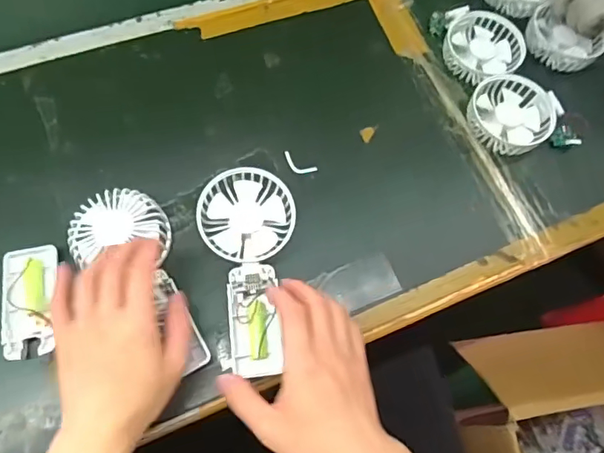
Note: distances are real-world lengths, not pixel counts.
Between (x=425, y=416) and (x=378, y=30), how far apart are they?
1.515 feet

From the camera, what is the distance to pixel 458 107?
0.536m

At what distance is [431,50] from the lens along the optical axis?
56.2cm

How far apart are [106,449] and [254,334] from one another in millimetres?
141

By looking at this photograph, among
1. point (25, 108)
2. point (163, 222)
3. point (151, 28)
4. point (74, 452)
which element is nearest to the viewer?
point (74, 452)

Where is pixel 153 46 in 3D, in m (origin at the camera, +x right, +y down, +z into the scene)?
(-0.167, -0.203, 0.534)

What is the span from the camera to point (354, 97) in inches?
21.18

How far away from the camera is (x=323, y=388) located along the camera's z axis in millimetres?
352

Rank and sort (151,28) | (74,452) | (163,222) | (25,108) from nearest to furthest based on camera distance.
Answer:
(74,452) < (163,222) < (25,108) < (151,28)

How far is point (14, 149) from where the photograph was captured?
1.588 feet

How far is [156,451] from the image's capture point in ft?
1.884

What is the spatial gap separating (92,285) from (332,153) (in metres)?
0.272

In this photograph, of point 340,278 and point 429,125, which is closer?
point 340,278

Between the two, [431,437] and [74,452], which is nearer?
[74,452]

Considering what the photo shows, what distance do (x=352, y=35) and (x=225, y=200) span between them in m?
0.262

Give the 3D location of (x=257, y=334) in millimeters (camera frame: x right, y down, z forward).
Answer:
(-39, 94, 425)

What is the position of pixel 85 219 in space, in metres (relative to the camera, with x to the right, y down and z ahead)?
(-0.198, -0.007, 0.440)

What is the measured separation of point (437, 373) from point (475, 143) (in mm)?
279

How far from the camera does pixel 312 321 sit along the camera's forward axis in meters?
0.380

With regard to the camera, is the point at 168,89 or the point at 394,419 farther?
the point at 394,419

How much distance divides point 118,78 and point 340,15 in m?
0.270

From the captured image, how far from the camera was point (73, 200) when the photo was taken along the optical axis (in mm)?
471

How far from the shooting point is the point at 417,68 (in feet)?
1.806
